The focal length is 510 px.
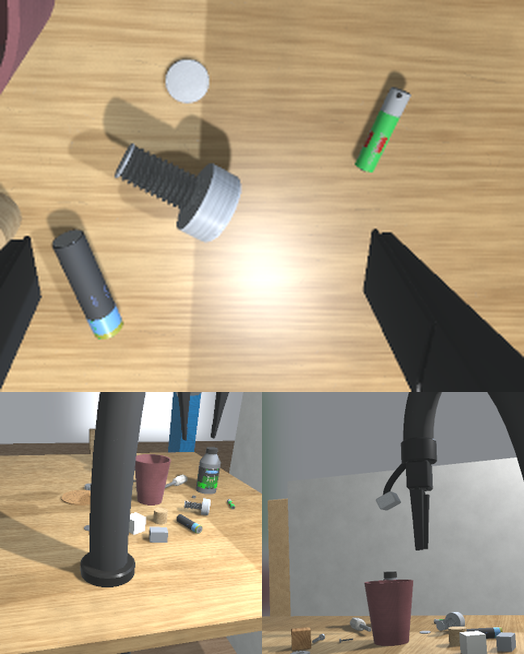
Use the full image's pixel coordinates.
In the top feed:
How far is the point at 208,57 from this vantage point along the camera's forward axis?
24.7cm

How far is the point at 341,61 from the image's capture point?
10.17 inches

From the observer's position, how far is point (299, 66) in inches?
10.08

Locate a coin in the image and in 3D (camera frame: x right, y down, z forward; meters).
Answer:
[187,80], at (-0.037, -0.057, 0.248)

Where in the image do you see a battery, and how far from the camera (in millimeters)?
[382,129], 267 millimeters

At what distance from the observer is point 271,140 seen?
27.1 cm

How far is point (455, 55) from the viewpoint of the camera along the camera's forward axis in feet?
0.875

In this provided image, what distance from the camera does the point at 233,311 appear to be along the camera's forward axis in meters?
0.314

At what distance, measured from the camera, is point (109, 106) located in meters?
0.249

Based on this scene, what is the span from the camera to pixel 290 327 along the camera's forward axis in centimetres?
32.6

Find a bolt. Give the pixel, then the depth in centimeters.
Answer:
[184,191], 24.7 centimeters
